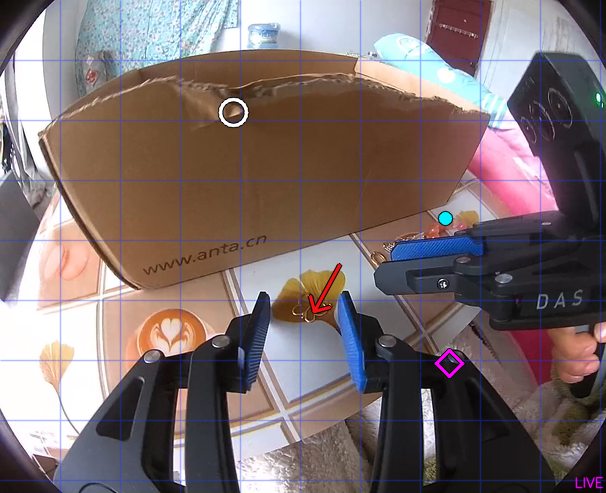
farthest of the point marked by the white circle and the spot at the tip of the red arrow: spot at the tip of the red arrow
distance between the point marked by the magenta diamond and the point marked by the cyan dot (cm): 18.6
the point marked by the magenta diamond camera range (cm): 6.2
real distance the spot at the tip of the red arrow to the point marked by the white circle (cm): 11.1
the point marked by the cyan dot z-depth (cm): 20.7
